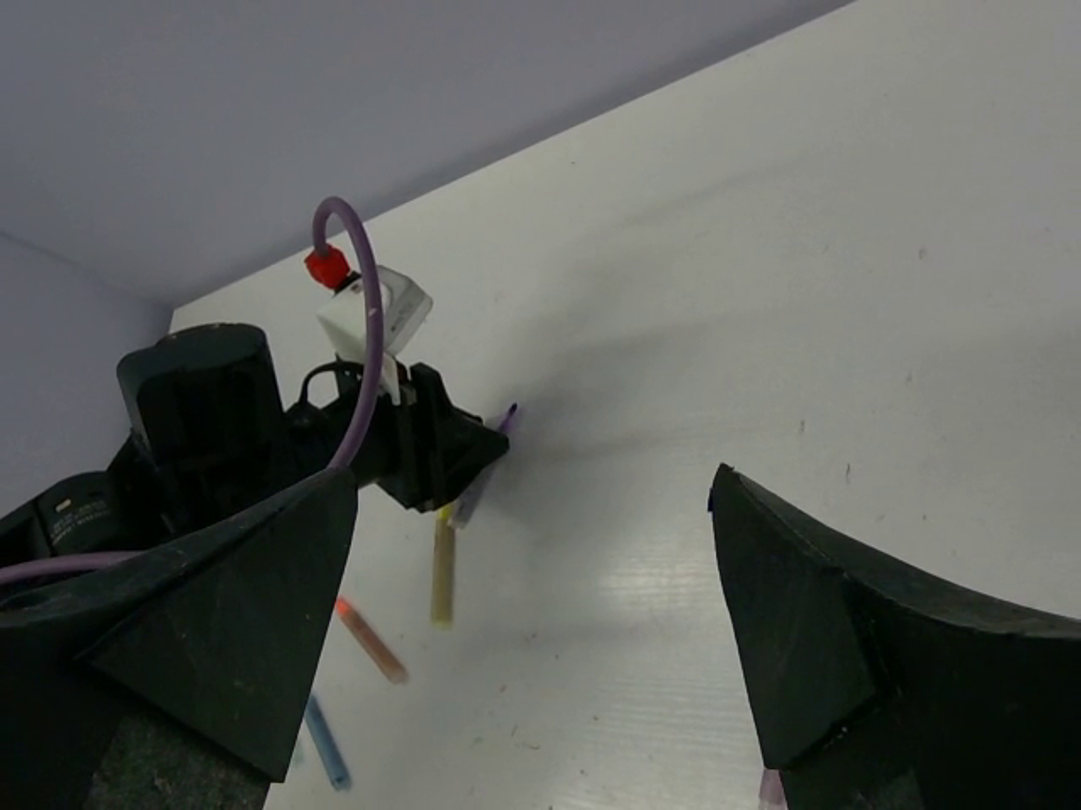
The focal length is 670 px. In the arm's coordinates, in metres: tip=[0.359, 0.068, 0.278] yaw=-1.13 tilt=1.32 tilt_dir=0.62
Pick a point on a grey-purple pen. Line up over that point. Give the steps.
Grey-purple pen: pixel (467, 505)
Spot straight below the gripper: (832, 592)
Gap right in the picture: about -0.258 m
Gap up in the picture: about 0.080 m
Picture right, in the arm's axes = (cos(yaw), sin(yaw)) = (cos(-1.13), sin(-1.13)) = (0.427, -0.904)
Picture up, in the arm's axes = (-sin(yaw), cos(yaw)) = (0.904, 0.427)
Move = gap right * picture right + gap up * picture up = -0.258 * (0.427, -0.904) + 0.080 * (0.904, 0.427) = (-0.038, 0.267) m
Goal = tip + move = (0.359, 0.068) + (-0.038, 0.267) = (0.321, 0.335) m
Length of the move = sqrt((-0.038)^2 + 0.267^2) = 0.270 m
Lined up to begin with (within 0.02 m)? 0.270 >= 0.02, so no
